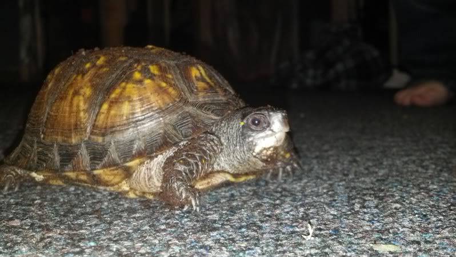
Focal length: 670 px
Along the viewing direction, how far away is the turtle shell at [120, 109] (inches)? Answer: about 13.9 in
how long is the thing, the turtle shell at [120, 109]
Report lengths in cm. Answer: about 12.5 cm
